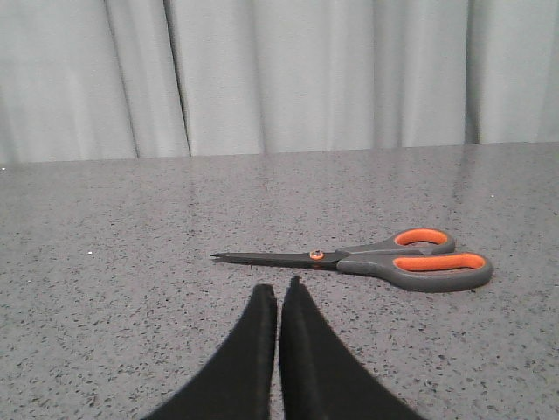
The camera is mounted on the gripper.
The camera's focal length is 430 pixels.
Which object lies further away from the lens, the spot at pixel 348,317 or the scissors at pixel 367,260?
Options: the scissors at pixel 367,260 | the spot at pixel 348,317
the scissors at pixel 367,260
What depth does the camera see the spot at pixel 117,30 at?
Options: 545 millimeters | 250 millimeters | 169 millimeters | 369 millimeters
545 millimeters
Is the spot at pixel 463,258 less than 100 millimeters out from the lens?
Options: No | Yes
No
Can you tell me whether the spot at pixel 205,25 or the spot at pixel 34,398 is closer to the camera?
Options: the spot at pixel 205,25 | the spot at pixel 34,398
the spot at pixel 34,398
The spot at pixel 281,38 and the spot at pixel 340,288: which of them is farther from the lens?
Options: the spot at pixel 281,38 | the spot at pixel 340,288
the spot at pixel 281,38
